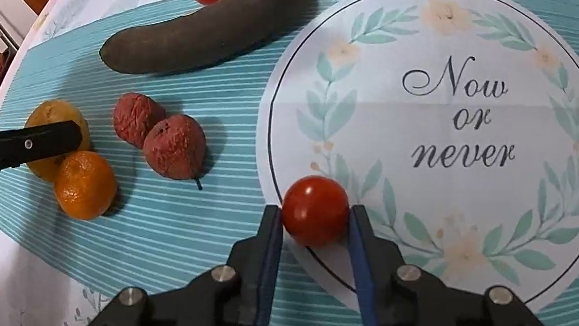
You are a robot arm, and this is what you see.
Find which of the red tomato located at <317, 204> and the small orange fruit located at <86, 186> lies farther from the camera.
Farther: the small orange fruit
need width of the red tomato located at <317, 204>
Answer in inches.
Maybe 1.0 inches.
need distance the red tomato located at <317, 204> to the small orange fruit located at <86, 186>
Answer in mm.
Roughly 121 millimeters.
